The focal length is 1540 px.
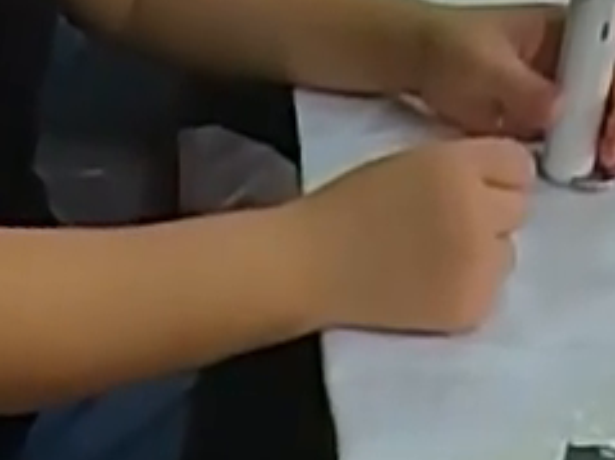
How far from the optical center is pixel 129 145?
133.9 centimetres

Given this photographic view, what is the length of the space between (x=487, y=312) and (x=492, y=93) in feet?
0.518

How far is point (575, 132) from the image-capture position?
0.737 m

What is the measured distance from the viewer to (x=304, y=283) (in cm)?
60.9

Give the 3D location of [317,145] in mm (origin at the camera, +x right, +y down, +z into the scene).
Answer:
(5, -45, 820)

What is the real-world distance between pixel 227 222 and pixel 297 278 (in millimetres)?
36

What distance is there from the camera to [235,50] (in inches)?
33.73

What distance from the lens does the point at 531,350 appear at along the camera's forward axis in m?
0.617

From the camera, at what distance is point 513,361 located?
0.613m

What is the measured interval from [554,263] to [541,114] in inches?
3.34

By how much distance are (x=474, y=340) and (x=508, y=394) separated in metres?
0.033

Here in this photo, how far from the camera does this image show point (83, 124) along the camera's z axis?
132.6cm

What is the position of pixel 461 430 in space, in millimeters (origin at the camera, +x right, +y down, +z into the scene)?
(57, 74, 572)

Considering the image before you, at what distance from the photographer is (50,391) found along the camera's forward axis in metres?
0.577

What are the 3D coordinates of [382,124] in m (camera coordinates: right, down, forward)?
(0.039, -0.056, 0.819)

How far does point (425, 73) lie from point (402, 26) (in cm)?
2.7

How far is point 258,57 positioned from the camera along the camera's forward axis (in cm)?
84.6

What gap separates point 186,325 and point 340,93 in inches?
10.41
